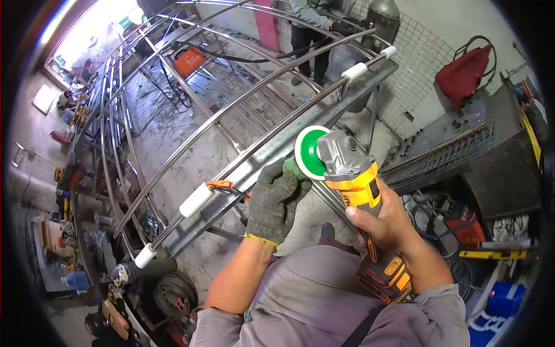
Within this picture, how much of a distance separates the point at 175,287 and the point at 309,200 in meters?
1.503

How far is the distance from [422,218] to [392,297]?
1.481 metres

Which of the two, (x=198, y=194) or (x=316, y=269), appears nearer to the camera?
(x=316, y=269)

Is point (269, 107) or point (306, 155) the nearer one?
point (306, 155)

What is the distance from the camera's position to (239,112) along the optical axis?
74.55 inches

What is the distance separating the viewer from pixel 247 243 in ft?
1.022

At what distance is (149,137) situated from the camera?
2.000m

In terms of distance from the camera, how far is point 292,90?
1857mm

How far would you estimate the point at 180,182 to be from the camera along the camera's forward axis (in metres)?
1.748

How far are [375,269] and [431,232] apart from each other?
1.468m

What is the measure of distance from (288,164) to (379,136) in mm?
1838

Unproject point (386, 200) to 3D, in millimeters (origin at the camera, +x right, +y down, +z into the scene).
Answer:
(163, 36, 241)

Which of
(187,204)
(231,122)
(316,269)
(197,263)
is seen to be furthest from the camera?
(231,122)

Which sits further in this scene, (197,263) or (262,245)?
(197,263)

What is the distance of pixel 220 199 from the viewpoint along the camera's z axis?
0.640 meters

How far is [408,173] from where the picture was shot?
3.756 ft

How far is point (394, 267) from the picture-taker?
0.829 ft

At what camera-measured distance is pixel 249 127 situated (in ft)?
5.841

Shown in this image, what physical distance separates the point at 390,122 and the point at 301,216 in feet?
4.611

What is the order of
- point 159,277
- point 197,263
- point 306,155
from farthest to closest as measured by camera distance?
point 197,263 → point 159,277 → point 306,155

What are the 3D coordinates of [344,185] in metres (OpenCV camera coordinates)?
(0.088, 0.011, 0.242)

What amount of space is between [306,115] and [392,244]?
0.598 m

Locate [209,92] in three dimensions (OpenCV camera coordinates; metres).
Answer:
(-0.943, -1.110, 1.996)
